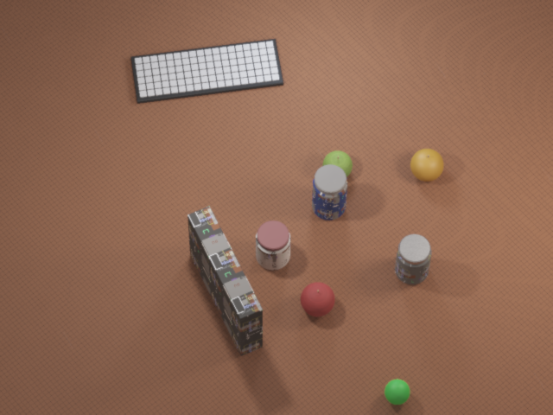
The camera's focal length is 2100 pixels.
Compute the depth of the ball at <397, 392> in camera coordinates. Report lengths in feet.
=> 15 feet, roughly.
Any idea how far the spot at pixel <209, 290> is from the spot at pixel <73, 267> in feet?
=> Around 1 foot.
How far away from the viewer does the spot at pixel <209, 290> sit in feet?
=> Looks like 16 feet.
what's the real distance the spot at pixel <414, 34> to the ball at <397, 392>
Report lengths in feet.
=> About 3 feet, straight-line.
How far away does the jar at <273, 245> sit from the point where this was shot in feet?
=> The depth is 16 feet.
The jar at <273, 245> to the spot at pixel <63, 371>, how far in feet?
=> Somewhere around 2 feet.
